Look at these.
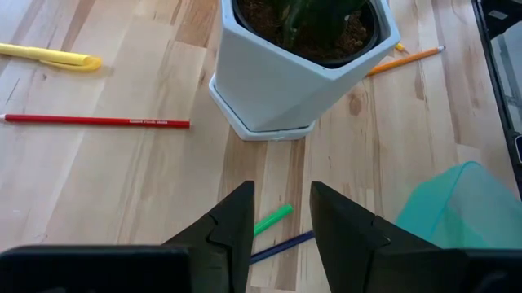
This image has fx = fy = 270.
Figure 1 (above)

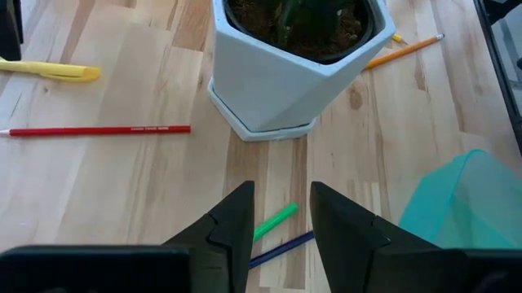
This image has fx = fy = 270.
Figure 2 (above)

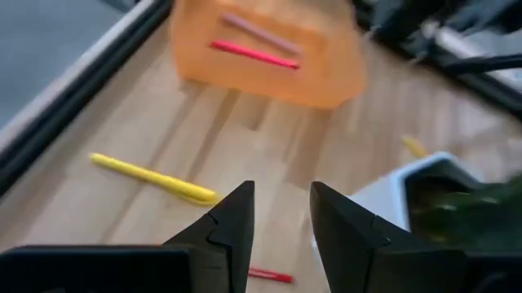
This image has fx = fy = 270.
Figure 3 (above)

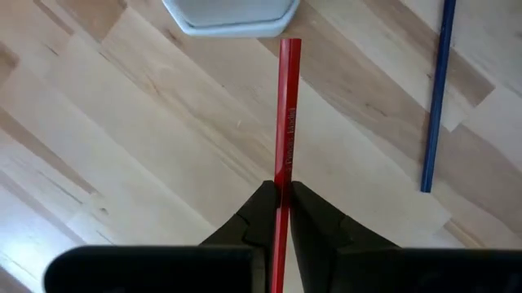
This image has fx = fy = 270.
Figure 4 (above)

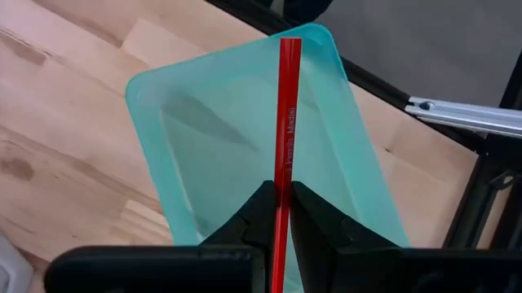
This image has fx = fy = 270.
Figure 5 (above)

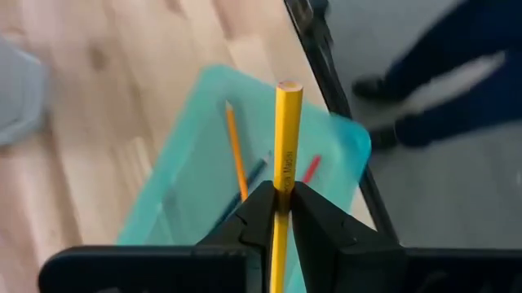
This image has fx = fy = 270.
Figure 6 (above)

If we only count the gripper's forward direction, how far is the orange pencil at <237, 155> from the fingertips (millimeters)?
Approx. 193 millimeters
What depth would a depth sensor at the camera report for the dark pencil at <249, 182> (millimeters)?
Approx. 312 millimeters
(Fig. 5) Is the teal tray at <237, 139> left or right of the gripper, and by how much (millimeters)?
Left by 39 millimeters
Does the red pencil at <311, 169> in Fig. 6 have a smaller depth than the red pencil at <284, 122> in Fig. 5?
No
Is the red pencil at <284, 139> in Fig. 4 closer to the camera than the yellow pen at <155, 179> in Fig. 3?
Yes
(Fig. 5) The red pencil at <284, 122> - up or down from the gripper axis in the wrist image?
Up
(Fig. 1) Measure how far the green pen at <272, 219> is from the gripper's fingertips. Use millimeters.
Approx. 158 millimeters
